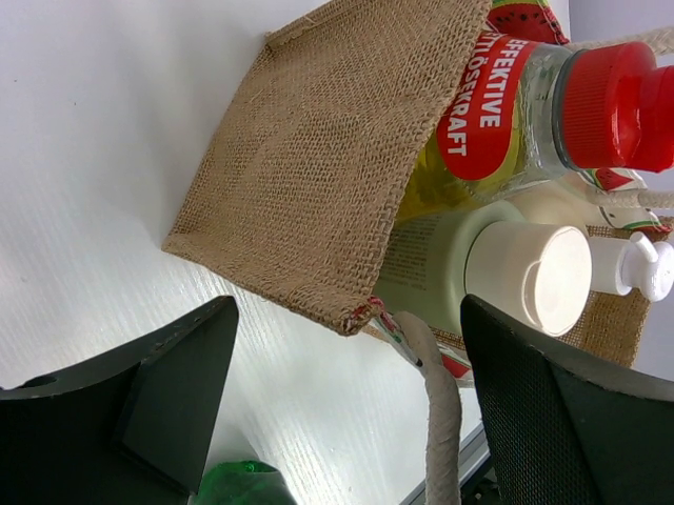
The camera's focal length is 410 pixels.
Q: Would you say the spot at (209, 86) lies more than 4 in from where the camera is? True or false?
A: true
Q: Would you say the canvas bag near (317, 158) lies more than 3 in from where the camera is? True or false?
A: true
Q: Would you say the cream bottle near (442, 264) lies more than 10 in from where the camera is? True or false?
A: false
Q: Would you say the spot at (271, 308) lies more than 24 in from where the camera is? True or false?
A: false
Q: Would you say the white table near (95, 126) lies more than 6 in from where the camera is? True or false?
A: true
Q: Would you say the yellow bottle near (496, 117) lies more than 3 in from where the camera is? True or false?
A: true
